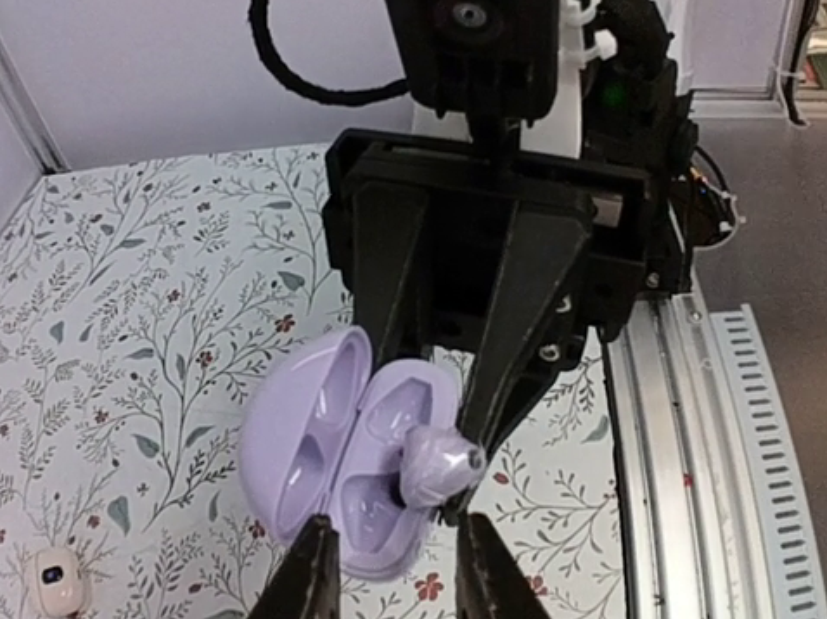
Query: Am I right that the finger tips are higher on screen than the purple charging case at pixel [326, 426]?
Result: No.
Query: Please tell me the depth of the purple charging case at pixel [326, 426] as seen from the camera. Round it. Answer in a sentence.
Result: The z-distance from the camera to the purple charging case is 4 in.
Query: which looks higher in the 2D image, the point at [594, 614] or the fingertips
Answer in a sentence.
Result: The fingertips are higher in the 2D image.
